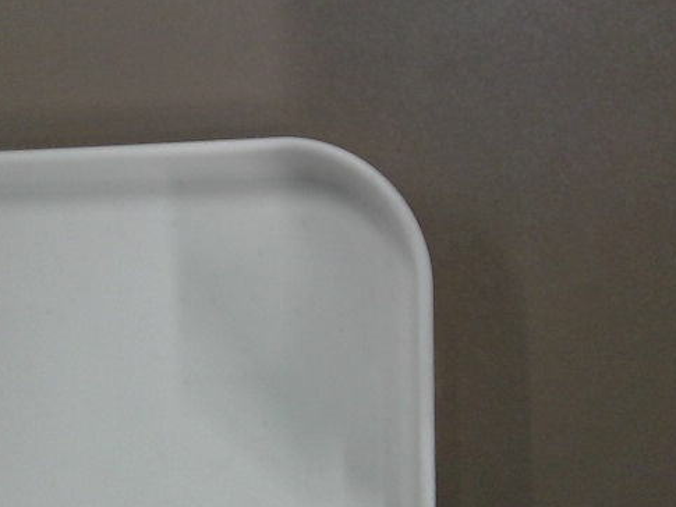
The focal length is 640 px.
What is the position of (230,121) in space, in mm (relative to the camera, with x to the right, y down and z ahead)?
(-29, -36, 177)

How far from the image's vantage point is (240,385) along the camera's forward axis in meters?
0.184

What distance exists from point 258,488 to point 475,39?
0.135 meters

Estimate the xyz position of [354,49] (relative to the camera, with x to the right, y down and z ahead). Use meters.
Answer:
(0.004, -0.054, 0.168)

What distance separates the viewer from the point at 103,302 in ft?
0.626

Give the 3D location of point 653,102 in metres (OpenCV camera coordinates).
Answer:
(0.078, -0.037, 0.154)

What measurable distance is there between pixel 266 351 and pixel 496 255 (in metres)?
0.069

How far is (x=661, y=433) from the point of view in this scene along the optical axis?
6.20 inches

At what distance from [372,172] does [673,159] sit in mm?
75

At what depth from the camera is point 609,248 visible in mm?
157

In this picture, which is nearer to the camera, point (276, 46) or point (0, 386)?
point (276, 46)

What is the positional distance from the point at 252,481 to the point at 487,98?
12.2 cm

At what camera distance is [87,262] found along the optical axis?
192 mm

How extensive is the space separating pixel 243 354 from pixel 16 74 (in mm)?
107

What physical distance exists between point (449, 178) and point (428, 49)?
0.034 metres

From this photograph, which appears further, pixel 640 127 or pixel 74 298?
pixel 74 298

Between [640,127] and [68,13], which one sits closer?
[640,127]

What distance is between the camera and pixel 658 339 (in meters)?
0.156

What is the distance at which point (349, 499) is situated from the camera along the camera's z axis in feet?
0.585

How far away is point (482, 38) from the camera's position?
6.34 inches

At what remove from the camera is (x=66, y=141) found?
0.191m
